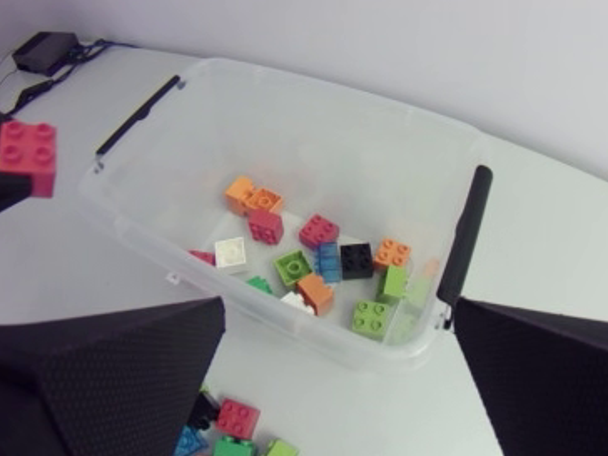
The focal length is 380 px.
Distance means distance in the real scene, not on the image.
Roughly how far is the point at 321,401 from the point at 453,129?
10.42 inches

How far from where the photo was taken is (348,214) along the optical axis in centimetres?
39.6

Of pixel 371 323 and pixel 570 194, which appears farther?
pixel 570 194

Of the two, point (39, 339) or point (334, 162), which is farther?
point (334, 162)

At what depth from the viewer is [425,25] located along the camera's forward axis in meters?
0.431

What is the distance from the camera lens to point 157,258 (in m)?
0.237

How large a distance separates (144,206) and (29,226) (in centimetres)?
31.2

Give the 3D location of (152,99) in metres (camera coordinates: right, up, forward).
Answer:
(-0.136, 0.111, 0.305)

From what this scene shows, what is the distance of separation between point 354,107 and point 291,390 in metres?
0.261

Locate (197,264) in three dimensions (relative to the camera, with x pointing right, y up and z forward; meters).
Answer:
(-0.063, -0.022, 0.219)

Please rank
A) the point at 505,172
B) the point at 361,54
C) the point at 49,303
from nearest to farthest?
the point at 49,303 < the point at 505,172 < the point at 361,54

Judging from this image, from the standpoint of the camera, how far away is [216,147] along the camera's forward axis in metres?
0.398

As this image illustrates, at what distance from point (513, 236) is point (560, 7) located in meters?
0.289

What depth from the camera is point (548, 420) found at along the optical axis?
0.197 feet

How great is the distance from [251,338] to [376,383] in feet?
0.427

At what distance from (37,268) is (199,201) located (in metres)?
0.276

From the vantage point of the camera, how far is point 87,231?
46.0cm

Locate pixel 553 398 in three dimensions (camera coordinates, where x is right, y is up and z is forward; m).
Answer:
(0.049, -0.036, 0.059)

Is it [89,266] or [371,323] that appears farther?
[89,266]

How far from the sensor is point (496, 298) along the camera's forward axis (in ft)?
1.197

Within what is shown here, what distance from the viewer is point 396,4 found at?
1.396 ft

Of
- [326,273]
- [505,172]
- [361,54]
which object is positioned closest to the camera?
[326,273]

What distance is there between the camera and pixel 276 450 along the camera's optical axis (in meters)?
0.281
